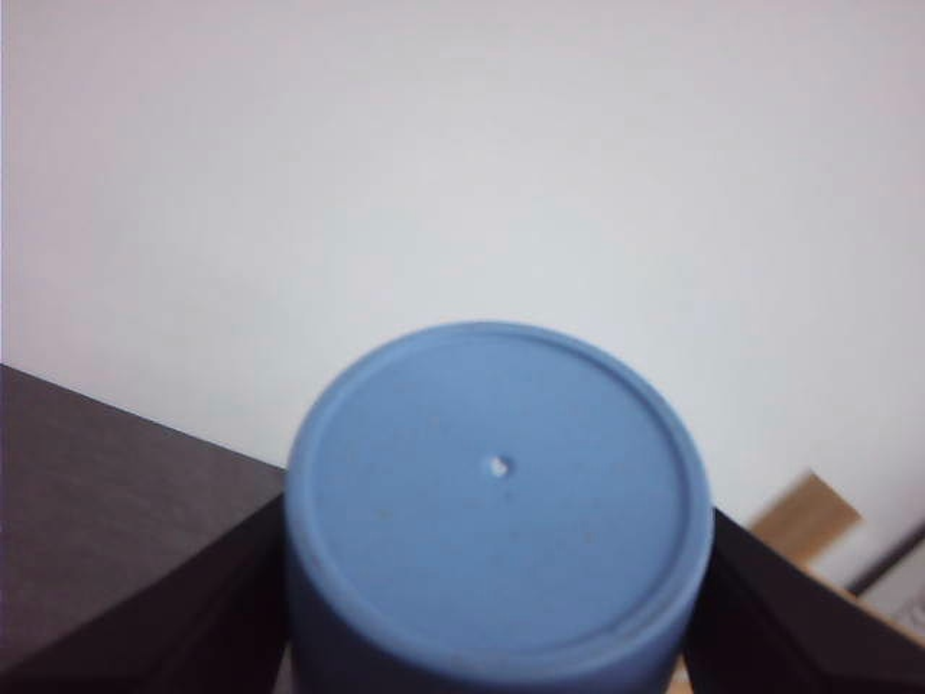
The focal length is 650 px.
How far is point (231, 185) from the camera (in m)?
0.495
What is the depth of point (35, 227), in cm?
46.2
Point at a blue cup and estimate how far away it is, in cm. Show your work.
Pixel: (499, 512)
Edge pixels: (286, 508), (710, 508)
Size in the image = 710 - 286 = 424 px
Physical size ≈ 5.4 cm
Distance = focal length * physical size / size in the image = 650 * 5.4 / 424 = 8.3 cm
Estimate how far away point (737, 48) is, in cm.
57.8
